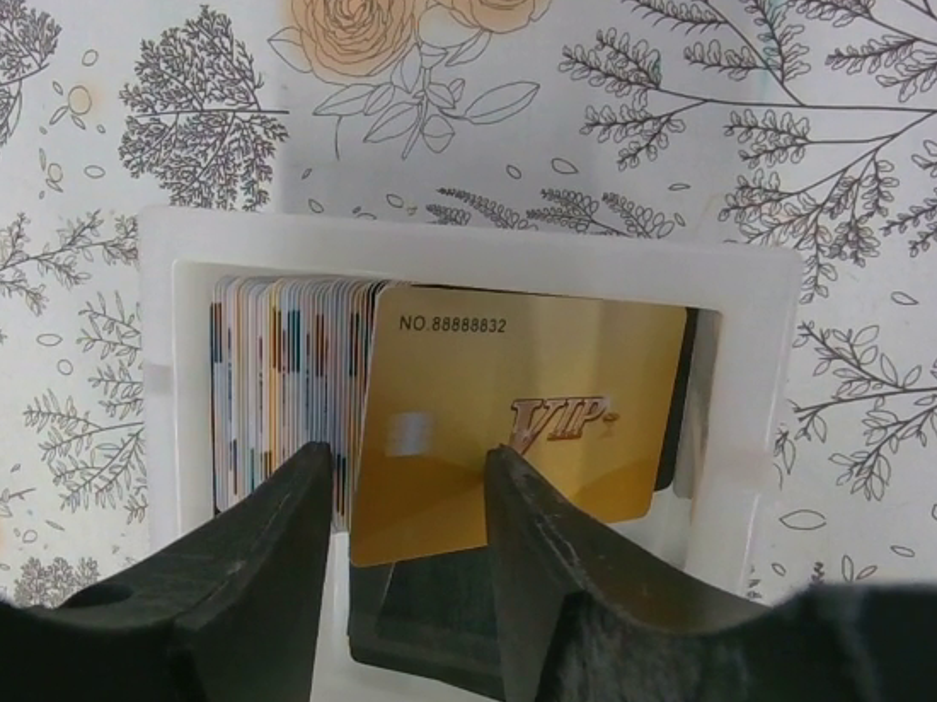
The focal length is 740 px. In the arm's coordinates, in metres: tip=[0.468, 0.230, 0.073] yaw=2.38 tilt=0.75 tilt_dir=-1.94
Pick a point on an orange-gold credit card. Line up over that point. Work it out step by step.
Orange-gold credit card: pixel (534, 372)
Spot straight below the gripper: (408, 461)
Gap right in the image ~ 0.023 m
Gap up in the image ~ 0.019 m
Image right, in the arm's axes = (cos(yaw), sin(yaw)) = (cos(2.38), sin(2.38)) = (-0.724, 0.690)
Image up, in the arm's axes = (-sin(yaw), cos(yaw)) = (-0.690, -0.724)
Move = gap right * image right + gap up * image up = 0.023 * (-0.724, 0.690) + 0.019 * (-0.690, -0.724) = (-0.030, 0.002) m
Goal = tip + move = (0.468, 0.230) + (-0.030, 0.002) = (0.438, 0.232) m
Length of the move = sqrt((-0.030)**2 + 0.002**2) = 0.030 m
Lined up before moving (within 0.02 m)? 0.030 >= 0.02, so no
